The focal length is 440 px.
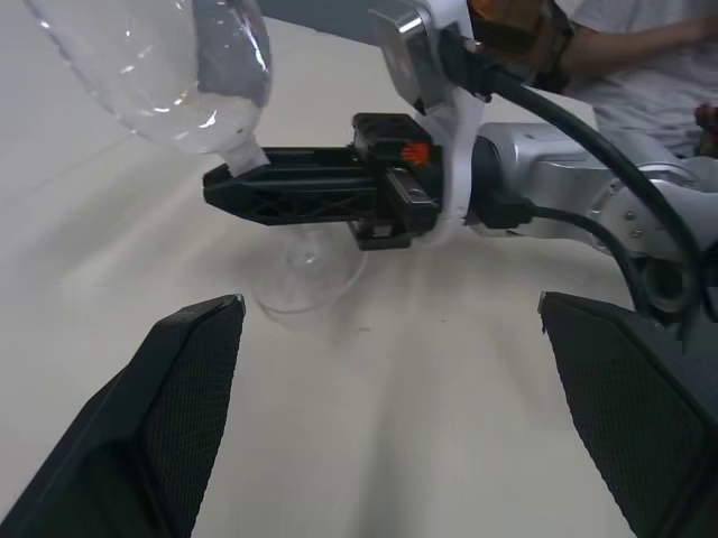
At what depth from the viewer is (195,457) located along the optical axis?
0.239ft

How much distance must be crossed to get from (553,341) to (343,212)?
118 mm

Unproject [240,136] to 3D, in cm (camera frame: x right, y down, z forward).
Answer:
(-4.4, -5.0, 16.3)

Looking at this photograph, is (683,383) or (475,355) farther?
(475,355)

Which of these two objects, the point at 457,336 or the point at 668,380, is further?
the point at 457,336

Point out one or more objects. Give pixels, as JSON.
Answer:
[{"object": "empty bowl", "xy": [168, 66]}]

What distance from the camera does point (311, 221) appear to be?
0.20 meters

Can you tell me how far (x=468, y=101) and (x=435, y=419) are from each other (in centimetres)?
13.9

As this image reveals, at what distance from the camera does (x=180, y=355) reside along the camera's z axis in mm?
69

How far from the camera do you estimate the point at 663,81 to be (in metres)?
0.89

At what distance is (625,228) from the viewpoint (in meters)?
0.21

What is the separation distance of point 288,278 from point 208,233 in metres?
0.06

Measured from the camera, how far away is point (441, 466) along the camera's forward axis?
7.42 inches

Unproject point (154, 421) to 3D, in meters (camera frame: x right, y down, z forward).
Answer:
(-0.028, 0.021, 0.060)

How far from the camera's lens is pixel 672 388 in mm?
63

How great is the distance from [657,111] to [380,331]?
93.0 cm

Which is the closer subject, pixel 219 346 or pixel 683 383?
pixel 683 383

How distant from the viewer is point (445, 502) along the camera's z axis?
17.8cm
